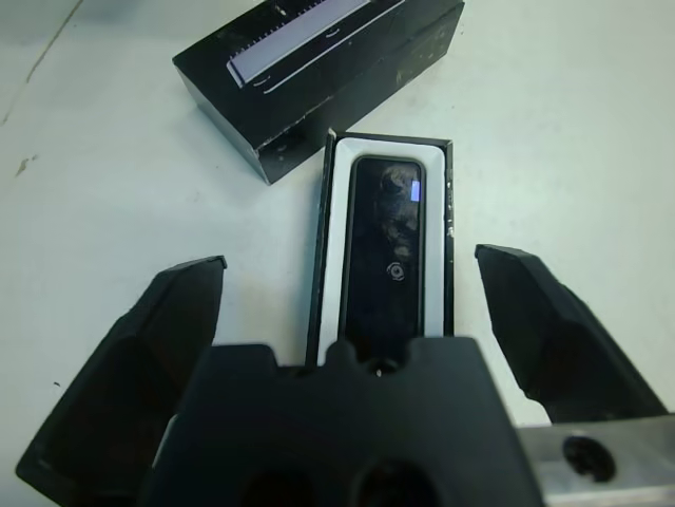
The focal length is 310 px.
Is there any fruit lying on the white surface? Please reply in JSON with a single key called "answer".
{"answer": "no"}
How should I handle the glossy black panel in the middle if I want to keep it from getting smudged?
Hold it by its edges and avoid touching the shiny face.
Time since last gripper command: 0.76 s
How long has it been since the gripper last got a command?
0.76 s
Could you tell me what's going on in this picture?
A dark gripper is positioned over an open box holding a glossy black device in a white insert, with a black box lying nearby on a pale surface.
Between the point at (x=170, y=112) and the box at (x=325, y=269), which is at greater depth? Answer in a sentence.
Comparing the point at (x=170, y=112) with the box at (x=325, y=269), the object at greater depth is the point at (x=170, y=112).
